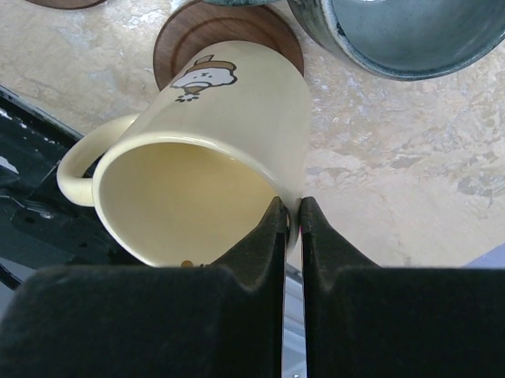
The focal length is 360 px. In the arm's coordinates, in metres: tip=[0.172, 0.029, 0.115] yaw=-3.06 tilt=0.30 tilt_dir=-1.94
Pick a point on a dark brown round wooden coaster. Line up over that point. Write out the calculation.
Dark brown round wooden coaster: pixel (198, 24)
Where the gripper would land: (273, 94)
Offset right in the picture ≈ -0.040 m
Offset up in the picture ≈ 0.049 m
Picture right, in the arm's axes = (cos(yaw), sin(yaw)) = (cos(-3.06), sin(-3.06)) = (-0.997, -0.082)
Picture up, in the arm's axes = (-sin(yaw), cos(yaw)) = (0.082, -0.997)
Move = offset right × picture right + offset up × picture up = -0.040 × (-0.997, -0.082) + 0.049 × (0.082, -0.997) = (0.044, -0.046) m
Target = tip + move = (0.172, 0.029) + (0.044, -0.046) = (0.216, -0.017) m
Length of the move = √(0.044² + (-0.046)²) = 0.064 m
Already lined up (within 0.02 m)? 0.064 ≥ 0.02, so no
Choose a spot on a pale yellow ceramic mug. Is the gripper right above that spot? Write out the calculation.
Pale yellow ceramic mug: pixel (188, 175)
Where the gripper would land: (273, 94)
Offset right in the picture ≈ -0.049 m
Offset up in the picture ≈ -0.010 m
Picture right, in the arm's axes = (cos(yaw), sin(yaw)) = (cos(-3.06), sin(-3.06)) = (-0.997, -0.082)
Picture up, in the arm's axes = (-sin(yaw), cos(yaw)) = (0.082, -0.997)
Move = offset right × picture right + offset up × picture up = -0.049 × (-0.997, -0.082) + (-0.010) × (0.082, -0.997) = (0.048, 0.014) m
Target = tip + move = (0.172, 0.029) + (0.048, 0.014) = (0.220, 0.043) m
Length of the move = √(0.048² + 0.014²) = 0.050 m
Lined up (within 0.02 m)? 0.050 ≥ 0.02, so no
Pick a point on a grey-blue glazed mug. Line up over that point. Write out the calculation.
Grey-blue glazed mug: pixel (409, 10)
Where the gripper would land: (273, 94)
Offset right in the picture ≈ 0.073 m
Offset up in the picture ≈ 0.056 m
Picture right, in the arm's axes = (cos(yaw), sin(yaw)) = (cos(-3.06), sin(-3.06)) = (-0.997, -0.082)
Picture up, in the arm's axes = (-sin(yaw), cos(yaw)) = (0.082, -0.997)
Move = offset right × picture right + offset up × picture up = 0.073 × (-0.997, -0.082) + 0.056 × (0.082, -0.997) = (-0.068, -0.062) m
Target = tip + move = (0.172, 0.029) + (-0.068, -0.062) = (0.104, -0.033) m
Length of the move = √((-0.068)² + (-0.062)²) = 0.092 m
Already lined up (within 0.02 m)? 0.092 ≥ 0.02, so no
